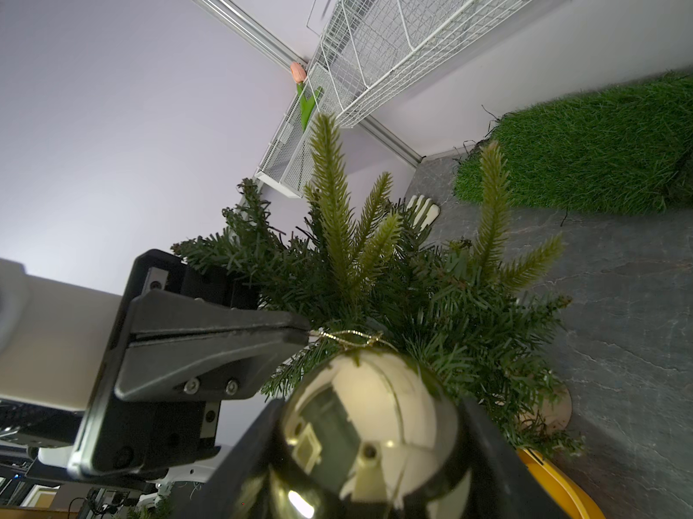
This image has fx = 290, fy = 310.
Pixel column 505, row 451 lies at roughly 6.4 centimetres from the camera.
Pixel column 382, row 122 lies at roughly 80.6 centimetres from the camera.
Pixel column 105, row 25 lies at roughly 65.4 centimetres from the camera.
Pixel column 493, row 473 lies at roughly 6.1 centimetres from the camera.
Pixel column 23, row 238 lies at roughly 66.3 centimetres from the camera.
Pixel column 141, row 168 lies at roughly 70.8 centimetres from the camera.
